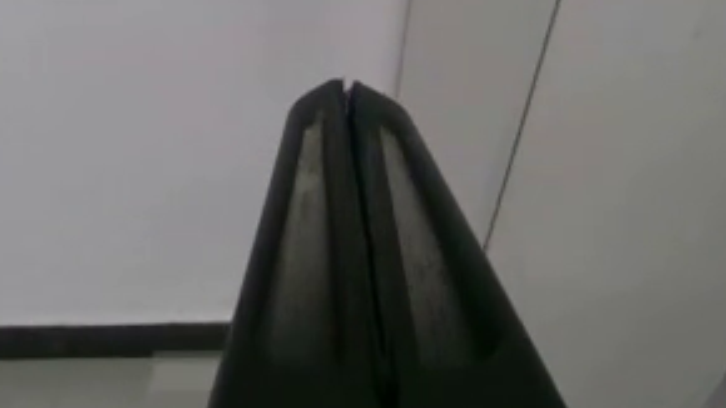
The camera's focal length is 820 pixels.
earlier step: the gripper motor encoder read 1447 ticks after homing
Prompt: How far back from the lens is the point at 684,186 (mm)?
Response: 532

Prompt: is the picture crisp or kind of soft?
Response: kind of soft and blurry

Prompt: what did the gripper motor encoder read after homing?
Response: it read 1447 ticks after homing.

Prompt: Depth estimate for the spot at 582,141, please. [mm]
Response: 483

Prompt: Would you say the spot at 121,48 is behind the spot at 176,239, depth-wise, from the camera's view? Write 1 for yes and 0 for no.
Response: 0

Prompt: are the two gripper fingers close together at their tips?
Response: yes, they are

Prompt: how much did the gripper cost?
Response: can't tell from the photo

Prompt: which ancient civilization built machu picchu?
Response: the inca built machu picchu in the 15th century.

